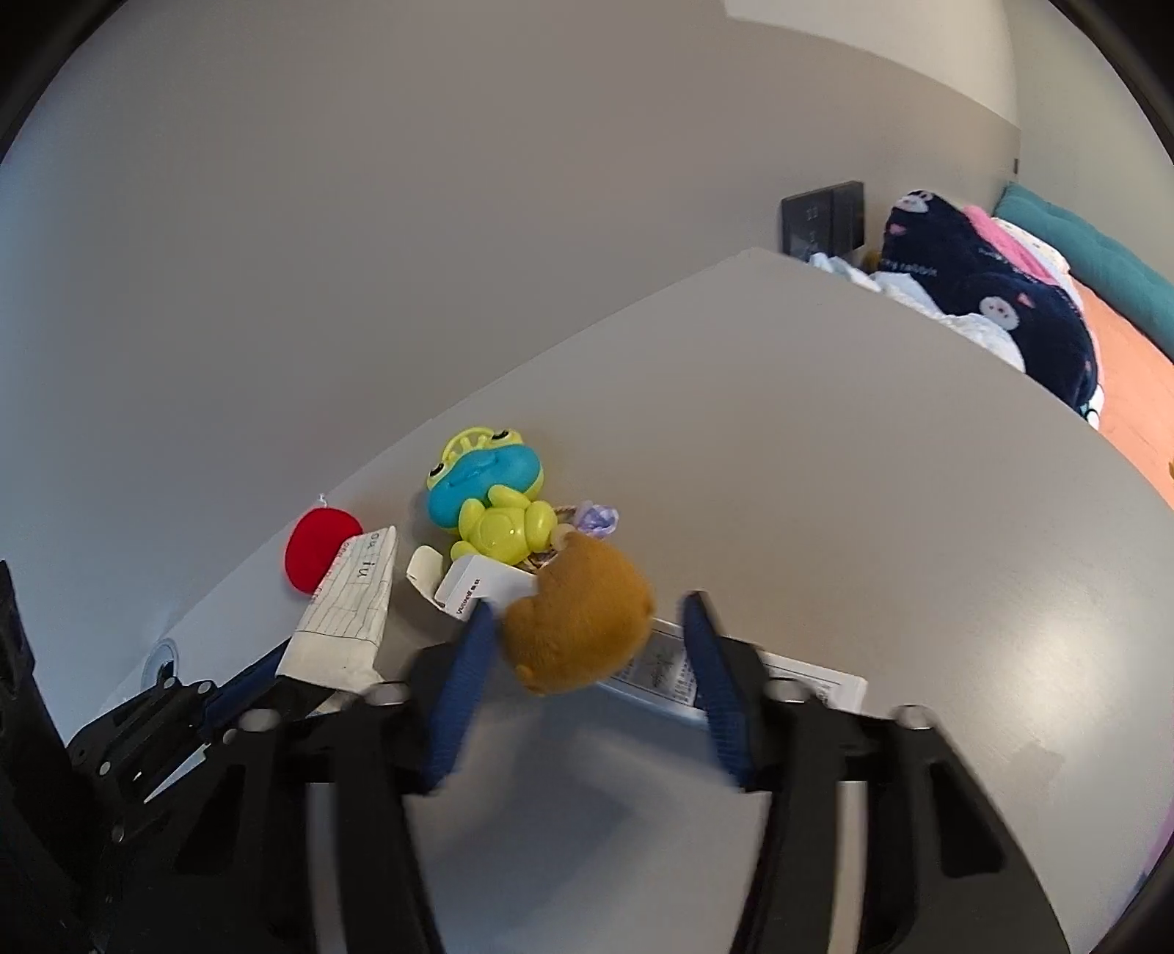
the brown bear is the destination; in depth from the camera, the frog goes closer
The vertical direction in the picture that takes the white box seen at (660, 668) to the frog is up.
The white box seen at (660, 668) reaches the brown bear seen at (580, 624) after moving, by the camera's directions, 2 cm to the left, 2 cm up and 2 cm back.
